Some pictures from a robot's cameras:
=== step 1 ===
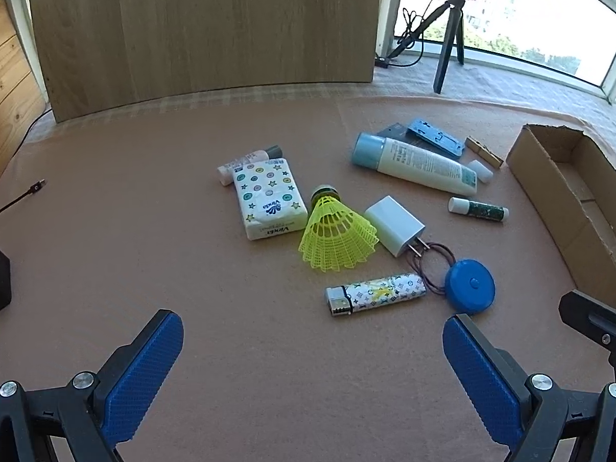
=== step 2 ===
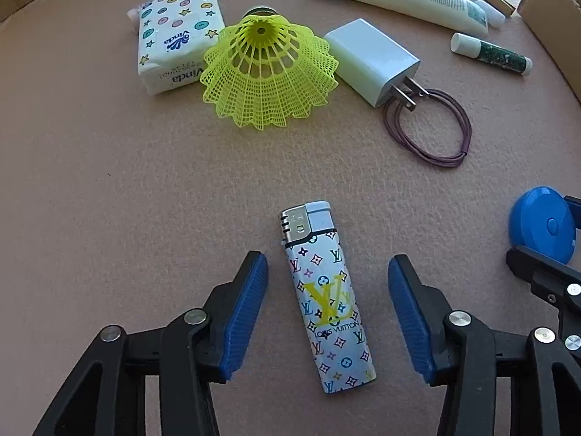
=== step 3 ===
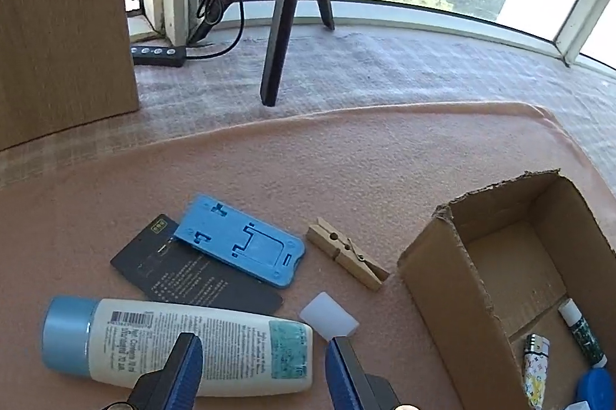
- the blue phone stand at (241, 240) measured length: 7.8 cm
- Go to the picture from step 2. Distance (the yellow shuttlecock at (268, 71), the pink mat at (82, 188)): 12.4 cm
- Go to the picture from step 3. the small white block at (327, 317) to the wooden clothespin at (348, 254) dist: 4.4 cm
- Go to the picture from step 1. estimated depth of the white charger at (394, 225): 26.7 cm
